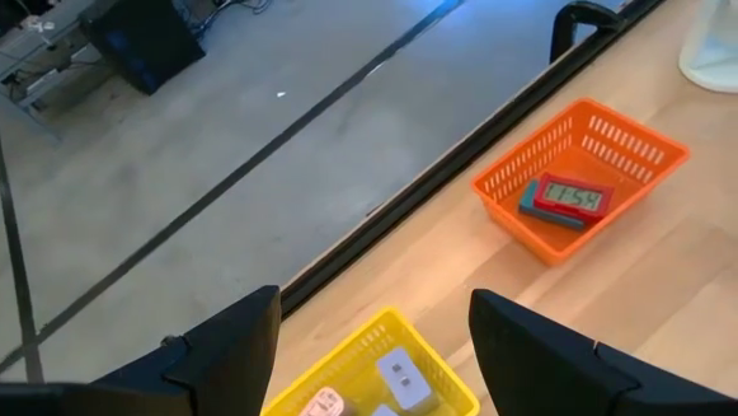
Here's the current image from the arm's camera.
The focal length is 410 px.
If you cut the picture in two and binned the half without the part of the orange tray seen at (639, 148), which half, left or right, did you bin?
Left

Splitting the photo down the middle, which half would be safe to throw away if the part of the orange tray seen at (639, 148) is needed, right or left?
Left

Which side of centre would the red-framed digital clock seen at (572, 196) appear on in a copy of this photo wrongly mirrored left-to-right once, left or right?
Left

